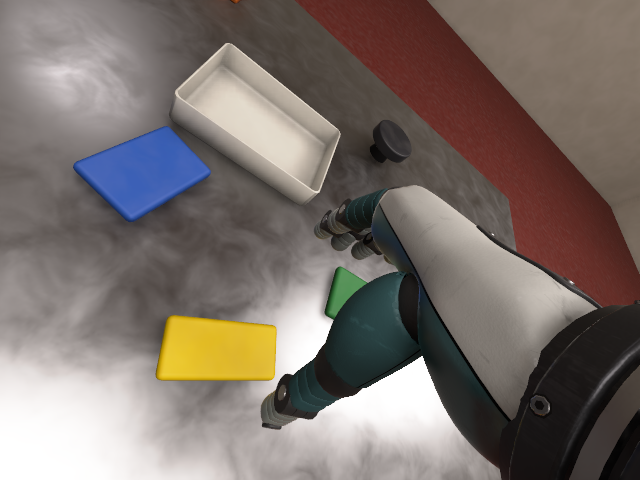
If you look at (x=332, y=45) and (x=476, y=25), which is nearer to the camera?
(x=332, y=45)

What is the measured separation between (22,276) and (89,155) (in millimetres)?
140

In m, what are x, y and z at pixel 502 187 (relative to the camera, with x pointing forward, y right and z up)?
(3.306, 1.955, 0.563)

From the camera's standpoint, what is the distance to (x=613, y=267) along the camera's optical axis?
462.9 cm

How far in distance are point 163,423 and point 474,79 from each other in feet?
17.385

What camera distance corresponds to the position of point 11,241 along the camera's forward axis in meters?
0.268

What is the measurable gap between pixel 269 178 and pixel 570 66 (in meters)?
6.443

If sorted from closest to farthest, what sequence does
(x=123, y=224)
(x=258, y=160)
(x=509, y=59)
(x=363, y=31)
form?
(x=123, y=224)
(x=258, y=160)
(x=363, y=31)
(x=509, y=59)

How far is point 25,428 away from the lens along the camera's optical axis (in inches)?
9.11

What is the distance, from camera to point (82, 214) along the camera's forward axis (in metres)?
0.307

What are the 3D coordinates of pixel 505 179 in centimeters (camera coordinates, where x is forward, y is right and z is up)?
(345.9, 207.9, 67.8)

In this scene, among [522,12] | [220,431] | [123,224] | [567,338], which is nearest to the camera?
[567,338]

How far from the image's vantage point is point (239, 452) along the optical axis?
30.3 cm

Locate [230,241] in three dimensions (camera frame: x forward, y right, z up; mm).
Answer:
(385, -112, -2)

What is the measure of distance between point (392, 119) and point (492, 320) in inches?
30.18

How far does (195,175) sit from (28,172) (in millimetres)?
152

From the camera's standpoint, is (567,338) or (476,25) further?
(476,25)

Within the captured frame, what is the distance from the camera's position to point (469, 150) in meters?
3.186

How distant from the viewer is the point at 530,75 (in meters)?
5.020

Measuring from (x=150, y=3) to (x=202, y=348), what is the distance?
20.03 inches

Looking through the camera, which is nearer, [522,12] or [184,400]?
[184,400]

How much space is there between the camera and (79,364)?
26.2cm

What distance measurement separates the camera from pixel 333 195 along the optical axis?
0.526 metres
